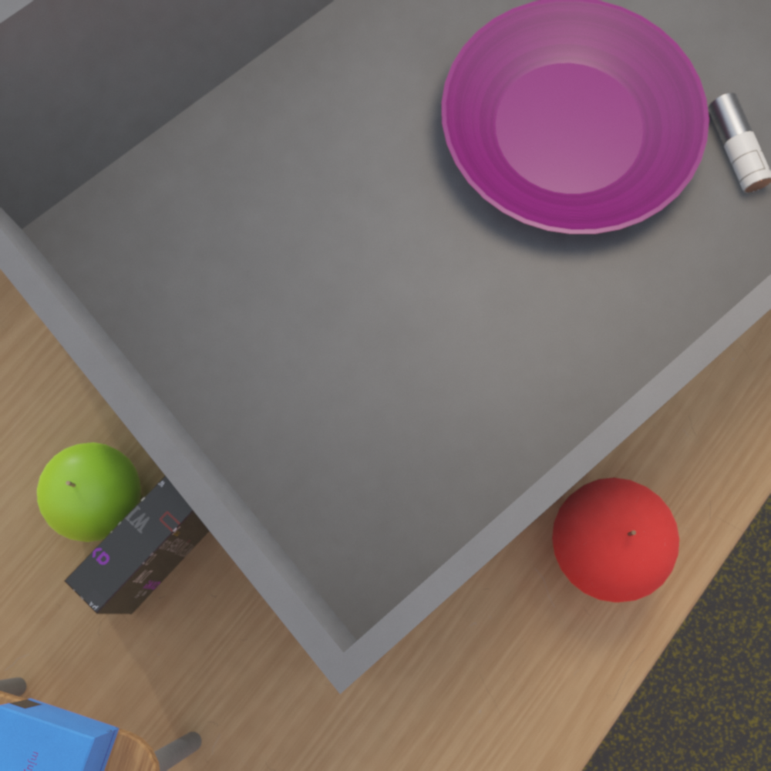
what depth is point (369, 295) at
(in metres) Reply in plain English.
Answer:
Looking through the camera, point (369, 295) is about 0.616 m away.
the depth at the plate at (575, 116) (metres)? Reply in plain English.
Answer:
The depth at the plate at (575, 116) is 0.646 m.
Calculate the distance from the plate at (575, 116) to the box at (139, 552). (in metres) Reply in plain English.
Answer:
distance from the plate at (575, 116) to the box at (139, 552) is roughly 0.430 m
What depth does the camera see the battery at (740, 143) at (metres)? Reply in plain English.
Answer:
In camera coordinates, the battery at (740, 143) has a depth of 0.621 m.
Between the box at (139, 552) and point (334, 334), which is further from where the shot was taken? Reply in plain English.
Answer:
Given point (334, 334) and the box at (139, 552), the farther one from the lens is point (334, 334).
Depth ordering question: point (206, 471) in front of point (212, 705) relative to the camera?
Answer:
yes
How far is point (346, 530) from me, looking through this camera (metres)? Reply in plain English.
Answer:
Point (346, 530) is at a depth of 0.575 m.
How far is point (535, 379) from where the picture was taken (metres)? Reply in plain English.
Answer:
Point (535, 379) is at a depth of 0.599 m.
